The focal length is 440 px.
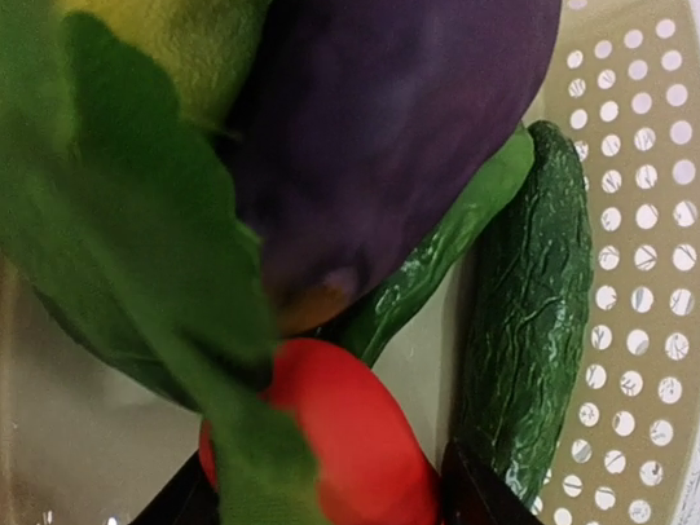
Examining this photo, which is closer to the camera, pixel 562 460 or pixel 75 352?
pixel 75 352

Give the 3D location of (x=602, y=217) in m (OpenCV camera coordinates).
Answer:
(0.098, -0.016, 0.152)

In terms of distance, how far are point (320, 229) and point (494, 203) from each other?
0.072m

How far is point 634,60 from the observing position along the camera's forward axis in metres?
0.136

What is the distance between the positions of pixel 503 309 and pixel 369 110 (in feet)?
0.290

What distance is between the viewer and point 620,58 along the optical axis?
14.2 cm

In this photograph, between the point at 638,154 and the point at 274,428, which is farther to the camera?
the point at 638,154

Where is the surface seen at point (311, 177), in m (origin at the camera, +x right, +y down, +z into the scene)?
(-0.007, -0.016, 0.082)

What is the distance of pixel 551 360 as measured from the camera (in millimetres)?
134

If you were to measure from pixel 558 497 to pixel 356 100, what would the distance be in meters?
0.161

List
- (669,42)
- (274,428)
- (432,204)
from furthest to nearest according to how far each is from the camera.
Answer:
(669,42) → (432,204) → (274,428)

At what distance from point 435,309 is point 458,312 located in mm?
11

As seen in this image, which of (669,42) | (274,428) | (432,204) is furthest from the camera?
(669,42)

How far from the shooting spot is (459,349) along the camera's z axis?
0.522 feet

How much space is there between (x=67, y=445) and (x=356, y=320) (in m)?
0.093

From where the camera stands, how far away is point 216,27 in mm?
67

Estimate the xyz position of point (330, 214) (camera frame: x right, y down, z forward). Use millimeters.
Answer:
(-4, -9, 83)

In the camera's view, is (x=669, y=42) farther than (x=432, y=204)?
Yes

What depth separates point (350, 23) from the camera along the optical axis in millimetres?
79

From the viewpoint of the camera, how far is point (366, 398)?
8.3 cm

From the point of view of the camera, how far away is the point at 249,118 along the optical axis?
0.274 ft

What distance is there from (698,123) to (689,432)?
0.348 ft

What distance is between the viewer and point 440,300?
0.155 metres
